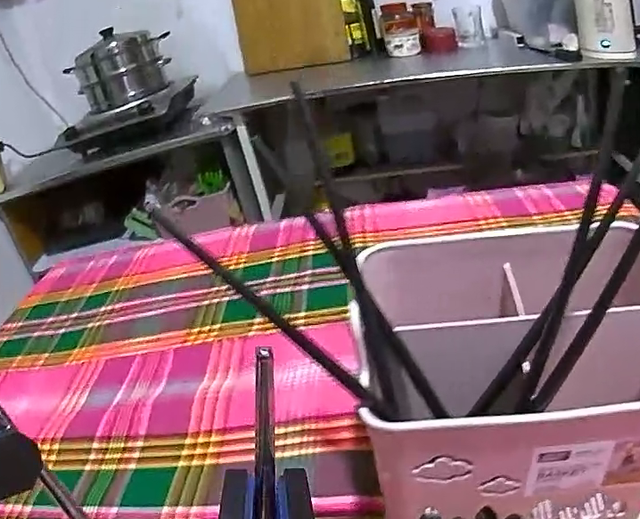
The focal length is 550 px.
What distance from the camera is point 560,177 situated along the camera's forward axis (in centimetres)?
134.8

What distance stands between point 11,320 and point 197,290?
263mm

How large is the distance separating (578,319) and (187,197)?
122.4cm

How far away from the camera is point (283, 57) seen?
1.551 metres

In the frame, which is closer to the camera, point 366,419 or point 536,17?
point 366,419

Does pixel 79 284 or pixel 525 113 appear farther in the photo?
pixel 525 113

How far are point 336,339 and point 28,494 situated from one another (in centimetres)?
27.5

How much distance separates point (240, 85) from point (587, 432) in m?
1.428

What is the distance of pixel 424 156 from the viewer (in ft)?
5.209

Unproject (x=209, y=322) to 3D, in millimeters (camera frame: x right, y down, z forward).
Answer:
(-102, 58, 500)

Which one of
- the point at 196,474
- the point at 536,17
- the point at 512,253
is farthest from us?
the point at 536,17

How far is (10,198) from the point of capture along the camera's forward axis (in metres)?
1.330

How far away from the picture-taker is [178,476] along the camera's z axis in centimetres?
34.4

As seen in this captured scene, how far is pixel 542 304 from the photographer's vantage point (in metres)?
0.272

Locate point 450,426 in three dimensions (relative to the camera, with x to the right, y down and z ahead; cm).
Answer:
(5.2, 6.4, 20.3)

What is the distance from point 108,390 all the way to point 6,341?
0.717ft

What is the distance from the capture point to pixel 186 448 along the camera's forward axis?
367 millimetres

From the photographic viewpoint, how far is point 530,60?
1.183 metres

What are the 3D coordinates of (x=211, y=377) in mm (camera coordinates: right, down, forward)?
(-87, 95, 431)

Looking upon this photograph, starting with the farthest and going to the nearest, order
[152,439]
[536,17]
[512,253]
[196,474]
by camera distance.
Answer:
[536,17]
[152,439]
[196,474]
[512,253]

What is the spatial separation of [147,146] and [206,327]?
2.899ft

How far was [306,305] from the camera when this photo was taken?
0.488 metres
